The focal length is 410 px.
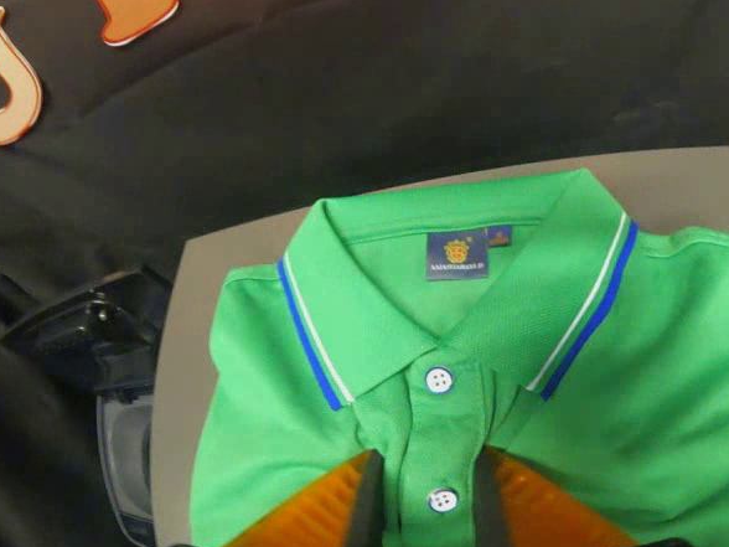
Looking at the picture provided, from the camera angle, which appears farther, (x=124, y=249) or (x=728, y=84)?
(x=124, y=249)

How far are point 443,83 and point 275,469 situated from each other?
56.8cm

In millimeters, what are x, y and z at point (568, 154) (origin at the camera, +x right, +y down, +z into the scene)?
(348, -249, 624)

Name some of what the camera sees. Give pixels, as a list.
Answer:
- button strip (440, 496)

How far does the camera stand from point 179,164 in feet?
2.099

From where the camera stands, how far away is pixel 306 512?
0.097 m

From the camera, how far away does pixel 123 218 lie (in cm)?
75.7

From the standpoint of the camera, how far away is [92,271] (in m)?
0.925

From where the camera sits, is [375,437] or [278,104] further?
[278,104]

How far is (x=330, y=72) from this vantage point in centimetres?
50.3

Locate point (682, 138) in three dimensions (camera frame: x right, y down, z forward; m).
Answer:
(0.583, -0.317, 0.557)

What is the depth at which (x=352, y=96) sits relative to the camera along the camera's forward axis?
54.2cm

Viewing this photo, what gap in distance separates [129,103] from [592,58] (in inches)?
27.70

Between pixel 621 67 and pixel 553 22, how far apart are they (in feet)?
0.490

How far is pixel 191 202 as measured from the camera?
2.400 ft

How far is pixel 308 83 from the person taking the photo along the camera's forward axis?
519 millimetres

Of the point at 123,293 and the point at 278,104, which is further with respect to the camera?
the point at 278,104

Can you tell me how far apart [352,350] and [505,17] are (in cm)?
52.7
